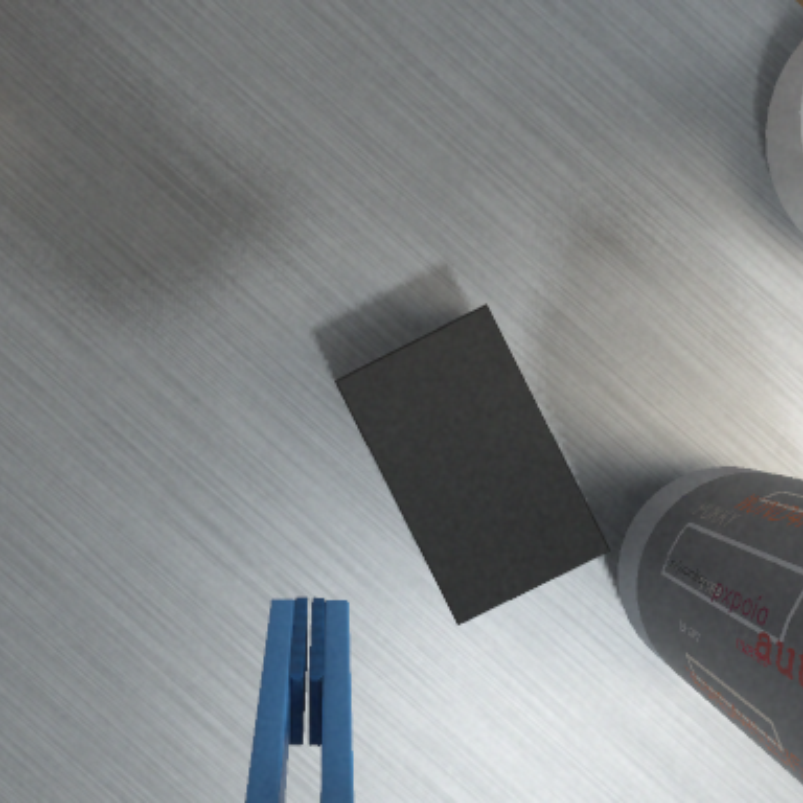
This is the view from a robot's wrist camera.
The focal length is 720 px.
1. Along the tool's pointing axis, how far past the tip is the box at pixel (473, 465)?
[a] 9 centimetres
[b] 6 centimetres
[a] 9 centimetres
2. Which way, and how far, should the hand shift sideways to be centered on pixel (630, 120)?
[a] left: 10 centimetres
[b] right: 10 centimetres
[b] right: 10 centimetres
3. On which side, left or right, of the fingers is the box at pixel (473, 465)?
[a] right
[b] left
[a] right
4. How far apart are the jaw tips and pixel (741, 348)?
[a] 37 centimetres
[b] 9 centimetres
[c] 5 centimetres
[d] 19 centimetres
[d] 19 centimetres
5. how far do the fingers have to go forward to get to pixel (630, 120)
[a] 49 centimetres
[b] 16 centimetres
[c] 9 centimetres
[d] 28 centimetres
[b] 16 centimetres
